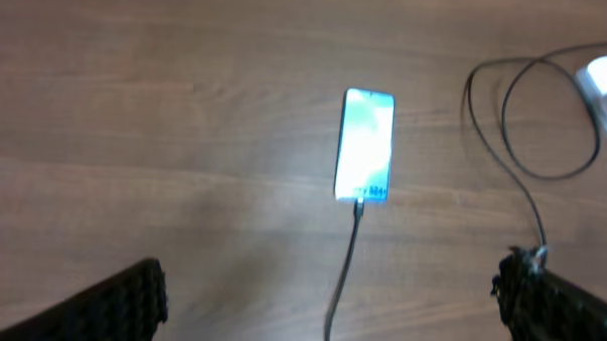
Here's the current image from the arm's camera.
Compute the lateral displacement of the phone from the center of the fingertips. 5.7 centimetres to the right.
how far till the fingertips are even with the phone 33.8 centimetres.
